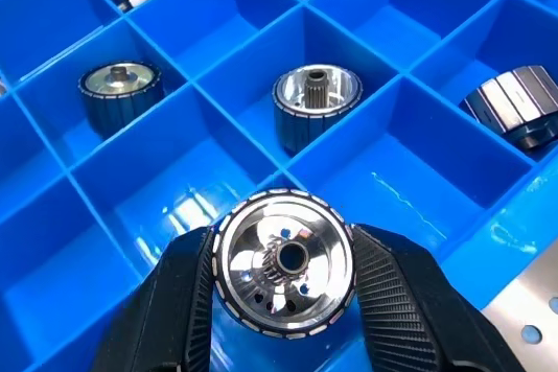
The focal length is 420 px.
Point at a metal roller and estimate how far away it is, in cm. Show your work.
Pixel: (519, 105)
Edge pixels: (495, 78), (546, 144)
Size in pixels = √((546 - 495)² + (144 - 78)²) = 83 px
Actual size ≈ 2.9 cm
Distance from the camera = focal length × actual size / size in pixels = 420 × 2.9 / 83 = 14.7 cm
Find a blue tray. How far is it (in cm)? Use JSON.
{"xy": [39, 222], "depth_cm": 15.0}
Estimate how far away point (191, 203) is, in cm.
17.0
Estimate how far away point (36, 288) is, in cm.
16.3
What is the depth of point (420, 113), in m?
0.146
